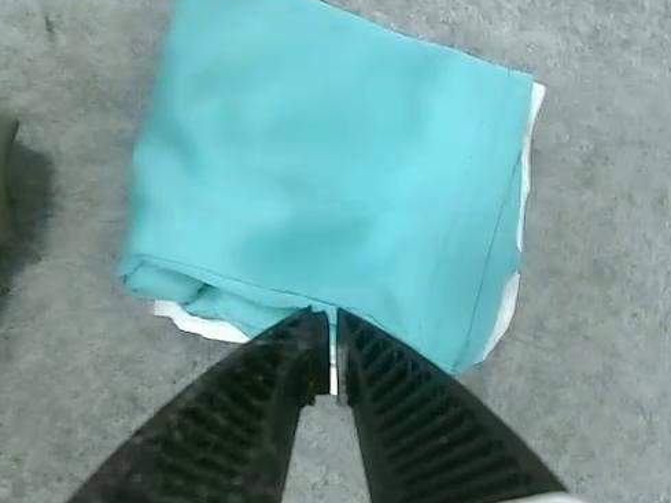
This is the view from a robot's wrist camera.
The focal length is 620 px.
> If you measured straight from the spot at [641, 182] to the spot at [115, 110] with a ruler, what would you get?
0.278 metres
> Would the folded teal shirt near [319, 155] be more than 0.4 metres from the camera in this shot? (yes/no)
No
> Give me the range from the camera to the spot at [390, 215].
Its depth is about 0.263 metres.
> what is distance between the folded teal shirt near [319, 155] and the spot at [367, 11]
Roughly 0.096 metres.
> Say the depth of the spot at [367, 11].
It's about 0.307 metres away.
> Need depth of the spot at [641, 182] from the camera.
The camera is 0.346 metres from the spot at [641, 182].
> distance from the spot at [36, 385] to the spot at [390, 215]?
Roughly 0.160 metres in a straight line.
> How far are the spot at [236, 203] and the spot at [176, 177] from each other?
Close to 0.024 metres.
